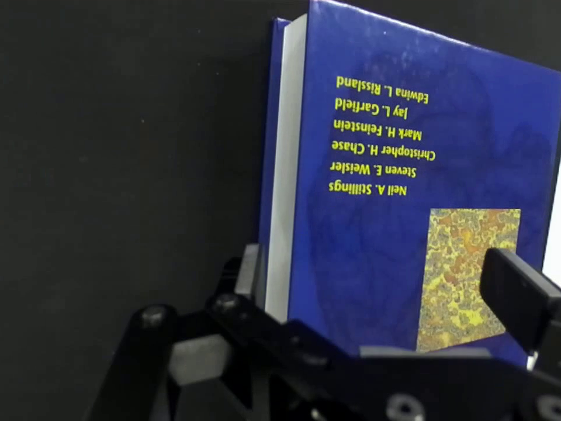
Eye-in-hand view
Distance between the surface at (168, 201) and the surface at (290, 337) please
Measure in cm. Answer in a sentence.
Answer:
The actual distance between the surface at (168, 201) and the surface at (290, 337) is close to 9.8 cm.
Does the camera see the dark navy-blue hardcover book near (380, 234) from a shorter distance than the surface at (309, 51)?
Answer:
no
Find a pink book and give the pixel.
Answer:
I'd need a view that shows the pink book, and this one doesn't.
